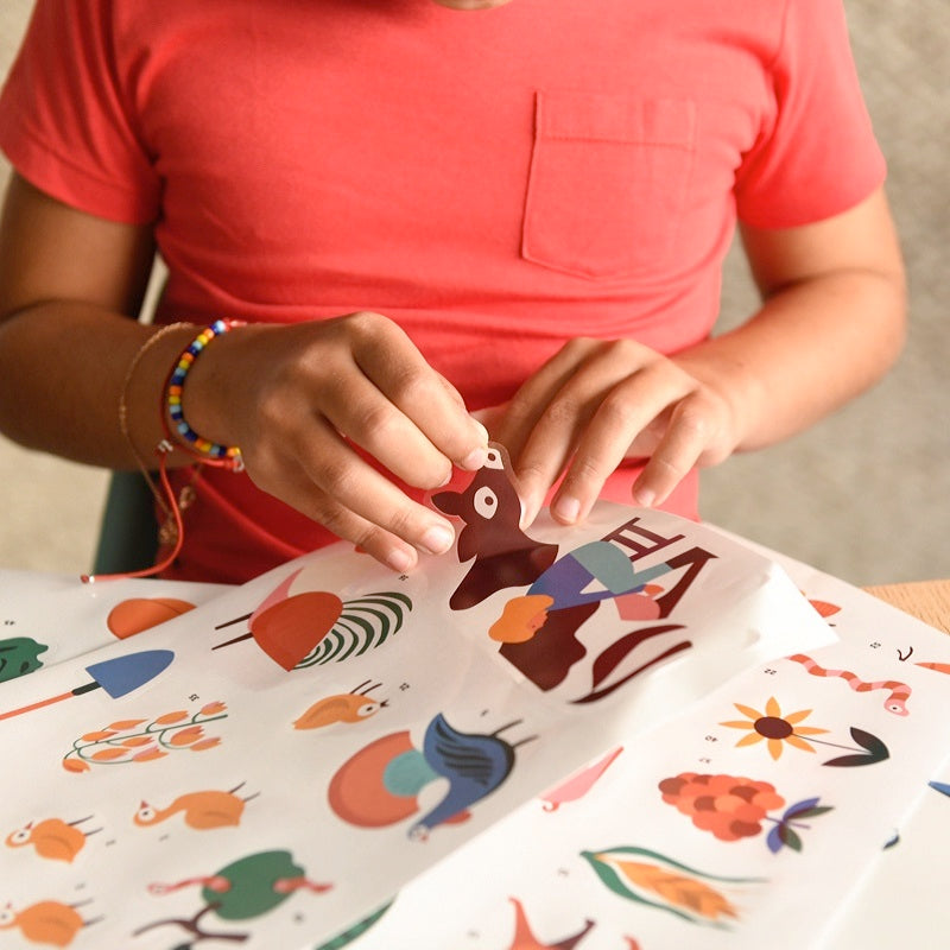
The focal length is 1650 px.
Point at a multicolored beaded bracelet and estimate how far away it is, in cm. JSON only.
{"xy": [177, 411], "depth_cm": 71.6}
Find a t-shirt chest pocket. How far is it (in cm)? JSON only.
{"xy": [607, 182], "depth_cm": 78.3}
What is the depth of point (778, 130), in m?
0.817
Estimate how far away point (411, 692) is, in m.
0.573
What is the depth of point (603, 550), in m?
0.620
